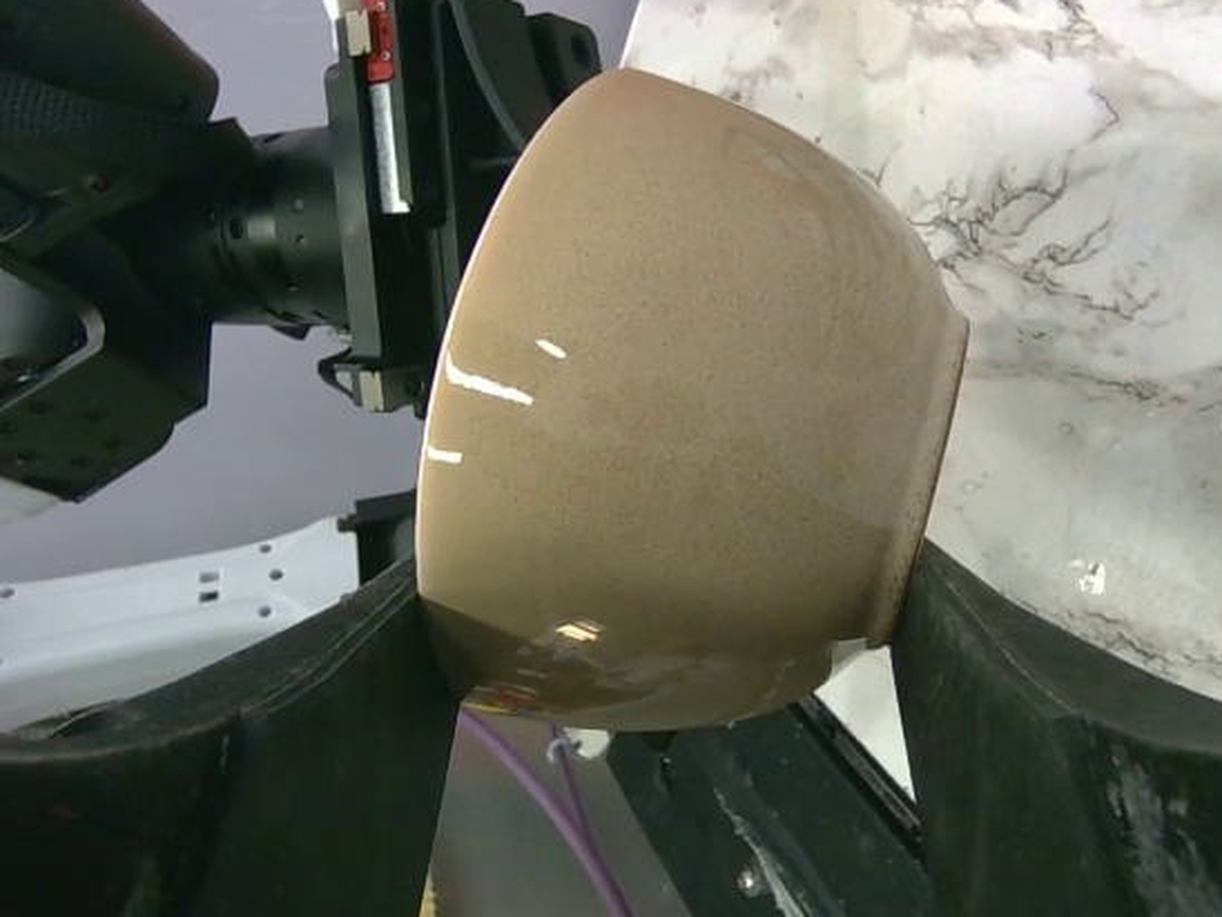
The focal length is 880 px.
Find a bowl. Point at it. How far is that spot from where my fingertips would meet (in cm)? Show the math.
Where the fingertips would meet: pixel (683, 556), depth ~ 14.9 cm
Bowl: pixel (692, 413), depth ~ 11.0 cm
Ahead = object depth - fingertip depth = 11.0 - 14.9 = -3.9 cm
Right of the fingertips ~ 0.3 cm
Down from the fingertips ~ -2.3 cm
Distance = sqrt(ahead**2 + right**2 + down**2) = sqrt((-3.9)**2 + 0.3**2 + (-2.3)**2) = 4.5 cm
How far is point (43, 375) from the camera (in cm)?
23.9
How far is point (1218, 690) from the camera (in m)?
0.24
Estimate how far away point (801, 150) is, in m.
0.13
